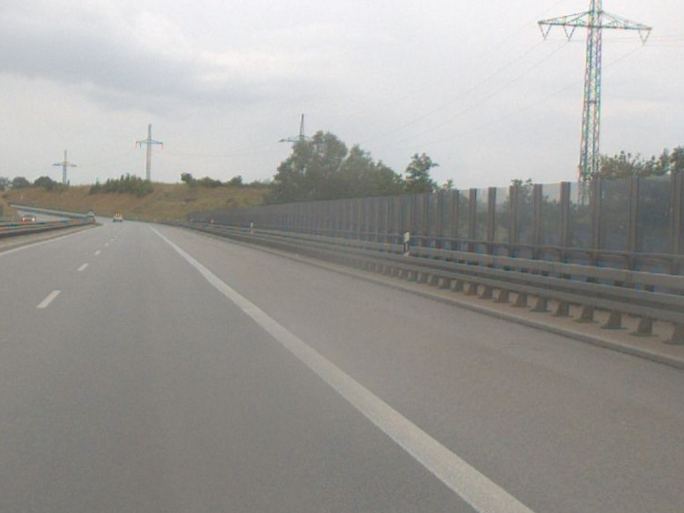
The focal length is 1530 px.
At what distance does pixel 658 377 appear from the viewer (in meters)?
15.9

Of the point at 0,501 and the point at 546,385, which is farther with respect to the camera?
the point at 546,385

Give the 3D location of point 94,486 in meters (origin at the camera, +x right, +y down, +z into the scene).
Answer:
(-1.39, 1.24, 8.55)

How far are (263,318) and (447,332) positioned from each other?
11.5 ft

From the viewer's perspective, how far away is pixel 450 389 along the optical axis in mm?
14379

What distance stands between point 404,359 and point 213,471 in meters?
8.22

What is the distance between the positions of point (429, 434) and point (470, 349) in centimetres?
763

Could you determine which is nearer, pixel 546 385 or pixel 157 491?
pixel 157 491

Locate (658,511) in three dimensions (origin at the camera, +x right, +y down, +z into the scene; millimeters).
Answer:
(1674, 1295, 8399)

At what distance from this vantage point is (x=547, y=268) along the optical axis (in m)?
26.3

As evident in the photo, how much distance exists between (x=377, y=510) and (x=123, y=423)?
3744 mm

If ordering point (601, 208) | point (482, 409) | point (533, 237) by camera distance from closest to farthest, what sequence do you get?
point (482, 409) → point (601, 208) → point (533, 237)

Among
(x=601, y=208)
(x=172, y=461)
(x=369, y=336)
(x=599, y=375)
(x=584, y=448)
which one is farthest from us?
(x=601, y=208)

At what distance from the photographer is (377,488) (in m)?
8.94

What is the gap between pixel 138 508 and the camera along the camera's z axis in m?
8.02

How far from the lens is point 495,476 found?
946 centimetres

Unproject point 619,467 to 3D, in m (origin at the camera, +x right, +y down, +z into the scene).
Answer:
(1.74, 1.27, 9.96)

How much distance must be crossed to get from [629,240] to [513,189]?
799 centimetres

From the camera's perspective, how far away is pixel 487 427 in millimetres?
11679

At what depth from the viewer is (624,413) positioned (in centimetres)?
1279

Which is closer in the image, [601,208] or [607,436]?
[607,436]

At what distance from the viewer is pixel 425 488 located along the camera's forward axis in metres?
9.01

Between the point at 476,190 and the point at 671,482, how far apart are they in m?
28.0
